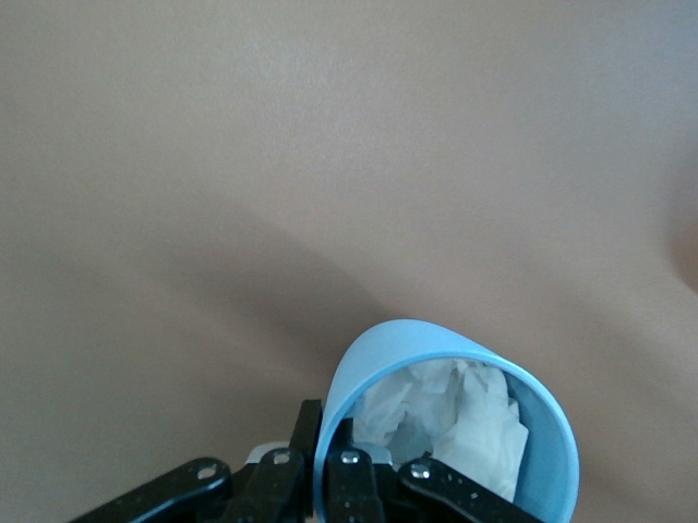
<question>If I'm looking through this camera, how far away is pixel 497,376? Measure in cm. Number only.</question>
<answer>15.3</answer>
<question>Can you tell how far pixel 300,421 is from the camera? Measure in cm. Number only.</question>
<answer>14.4</answer>
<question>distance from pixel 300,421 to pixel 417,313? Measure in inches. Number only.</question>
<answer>4.9</answer>
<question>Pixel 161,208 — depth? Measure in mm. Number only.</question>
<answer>236</answer>
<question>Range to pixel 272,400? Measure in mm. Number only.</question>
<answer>258</answer>
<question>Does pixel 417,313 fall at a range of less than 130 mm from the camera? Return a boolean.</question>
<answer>false</answer>
